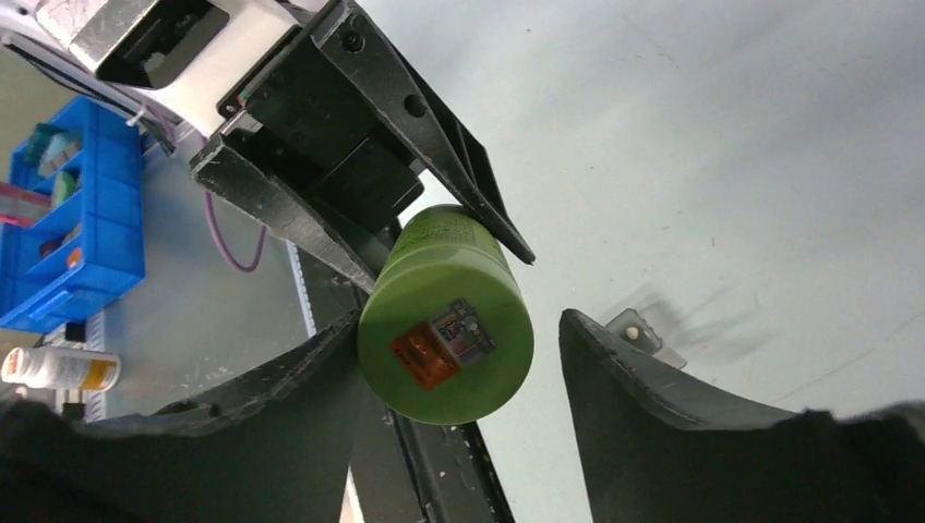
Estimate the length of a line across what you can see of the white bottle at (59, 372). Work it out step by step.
Physical span ~ 5.0 cm
Opposite edges: (59, 389), (61, 348)
Span in the image = sqrt((61 - 59)**2 + (389 - 348)**2) = 41 px
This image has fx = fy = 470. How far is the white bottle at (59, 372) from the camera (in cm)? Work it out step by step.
Distance = focal length * physical span / span in the image = 470 * 5.0 / 41 = 57.3 cm
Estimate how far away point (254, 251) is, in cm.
58.4
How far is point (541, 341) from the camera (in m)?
0.406
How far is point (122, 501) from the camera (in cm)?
4.8
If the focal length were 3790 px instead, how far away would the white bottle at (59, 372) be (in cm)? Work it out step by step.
Distance = focal length * physical span / span in the image = 3790 * 5.0 / 41 = 462.2 cm
